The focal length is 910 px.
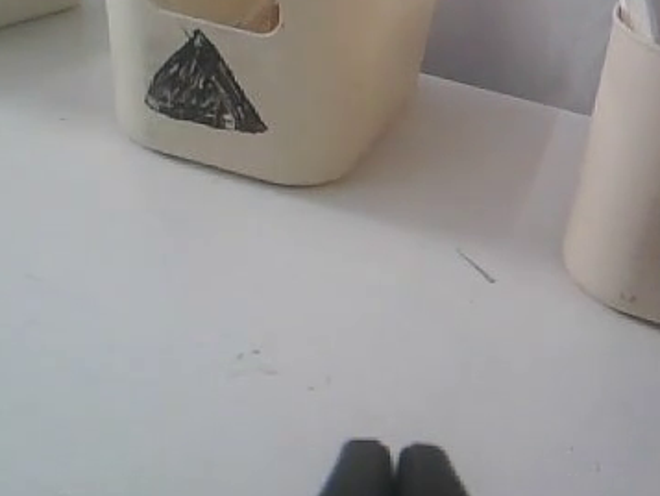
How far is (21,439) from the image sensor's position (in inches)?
14.48

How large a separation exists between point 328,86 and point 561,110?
33.8cm

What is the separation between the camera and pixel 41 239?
50.1cm

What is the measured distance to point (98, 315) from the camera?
1.458 feet

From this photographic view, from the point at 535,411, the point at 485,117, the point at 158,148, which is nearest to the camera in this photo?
the point at 535,411

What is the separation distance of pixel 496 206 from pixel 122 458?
0.324m

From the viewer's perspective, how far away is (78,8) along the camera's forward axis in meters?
0.836

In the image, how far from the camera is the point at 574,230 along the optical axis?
1.704ft

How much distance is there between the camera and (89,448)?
36.6 cm

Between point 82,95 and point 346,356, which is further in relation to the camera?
point 82,95

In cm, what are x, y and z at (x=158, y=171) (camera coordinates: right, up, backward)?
(-10.9, 4.9, -59.0)

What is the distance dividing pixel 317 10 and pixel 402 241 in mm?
142

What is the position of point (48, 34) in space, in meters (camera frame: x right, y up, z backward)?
(-0.231, 0.176, -0.780)

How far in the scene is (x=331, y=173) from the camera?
1.900 feet

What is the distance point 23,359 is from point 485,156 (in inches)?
15.10

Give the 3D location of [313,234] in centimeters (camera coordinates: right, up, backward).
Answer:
(-1.0, 0.8, -54.0)

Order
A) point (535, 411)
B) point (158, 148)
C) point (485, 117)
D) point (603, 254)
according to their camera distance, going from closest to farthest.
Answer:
point (535, 411)
point (603, 254)
point (158, 148)
point (485, 117)

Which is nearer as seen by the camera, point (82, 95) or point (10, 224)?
point (10, 224)

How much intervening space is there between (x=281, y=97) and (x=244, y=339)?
0.165 m

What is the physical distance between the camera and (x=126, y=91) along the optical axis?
0.586 m

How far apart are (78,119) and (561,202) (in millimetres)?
337

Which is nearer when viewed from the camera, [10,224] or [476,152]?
[10,224]

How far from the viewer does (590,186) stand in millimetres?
492
